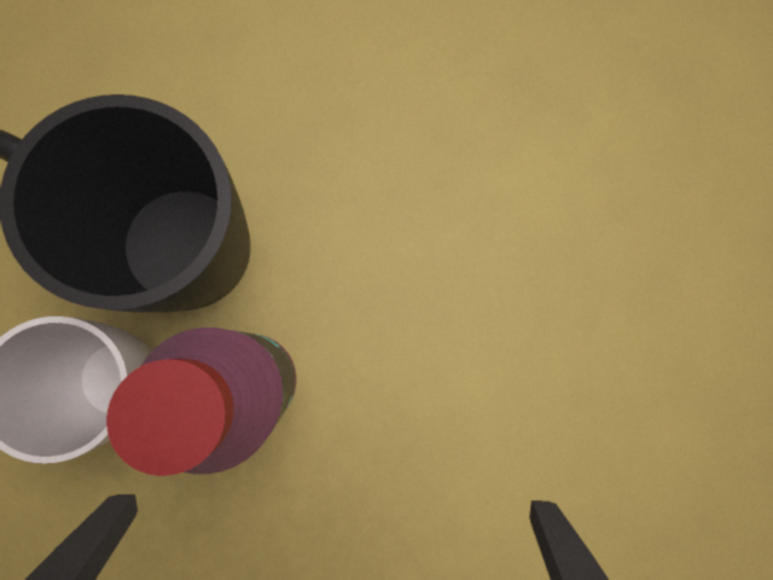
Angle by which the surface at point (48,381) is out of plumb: 9°
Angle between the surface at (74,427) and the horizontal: 82°
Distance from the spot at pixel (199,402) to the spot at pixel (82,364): 16.8 centimeters
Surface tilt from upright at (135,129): 2°
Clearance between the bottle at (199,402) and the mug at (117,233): 1.5 centimeters
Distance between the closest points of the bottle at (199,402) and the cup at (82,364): 1.2 centimeters
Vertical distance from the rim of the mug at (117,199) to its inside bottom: 9.0 centimeters
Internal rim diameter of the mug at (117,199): 7.2 centimeters
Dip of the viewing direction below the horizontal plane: 81°
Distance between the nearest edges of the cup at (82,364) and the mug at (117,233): 0.8 centimeters
